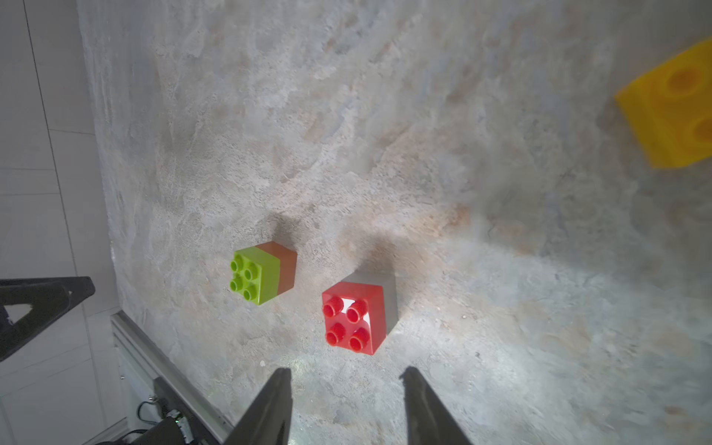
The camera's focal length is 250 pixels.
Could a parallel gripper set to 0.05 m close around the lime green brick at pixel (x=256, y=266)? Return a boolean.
true
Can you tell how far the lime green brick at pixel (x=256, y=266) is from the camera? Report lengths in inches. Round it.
Maybe 7 in.
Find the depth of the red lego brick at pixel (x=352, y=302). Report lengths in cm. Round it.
It's about 14 cm away.
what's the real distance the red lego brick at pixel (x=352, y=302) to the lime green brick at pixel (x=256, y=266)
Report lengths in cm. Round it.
approx 8 cm
